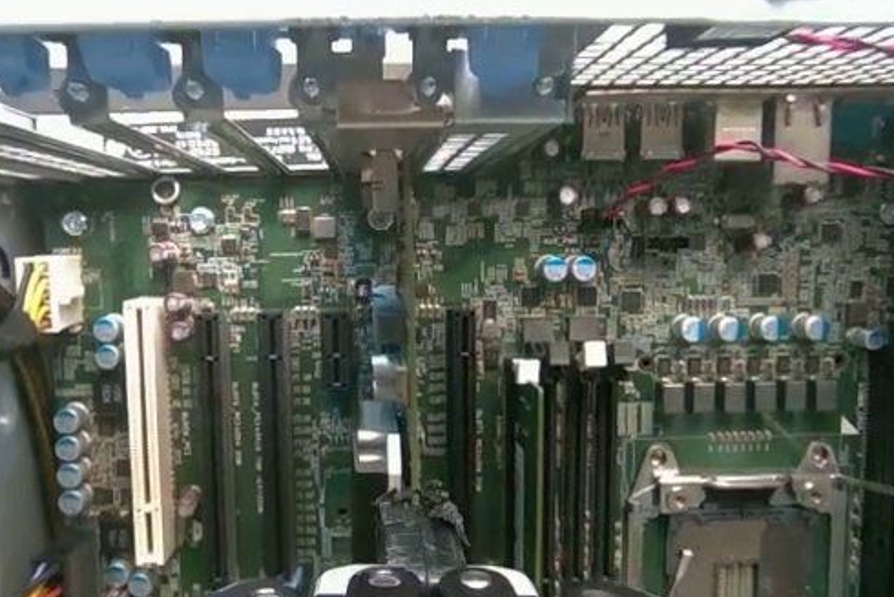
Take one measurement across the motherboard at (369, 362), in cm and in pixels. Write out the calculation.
True span ≈ 27.3 cm
Edges: (56, 346), (865, 389)
Apparent span = √((865 - 56)² + (389 - 346)²) = 810 px
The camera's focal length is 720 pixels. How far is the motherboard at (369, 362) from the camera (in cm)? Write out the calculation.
Depth = focal length × true span / apparent span = 720 × 27.3 / 810 = 24.3 cm
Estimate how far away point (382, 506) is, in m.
0.166
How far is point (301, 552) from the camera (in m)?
0.245
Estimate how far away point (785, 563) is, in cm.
24.6
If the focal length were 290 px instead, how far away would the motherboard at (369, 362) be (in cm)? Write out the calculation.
Depth = focal length × true span / apparent span = 290 × 27.3 / 810 = 9.8 cm
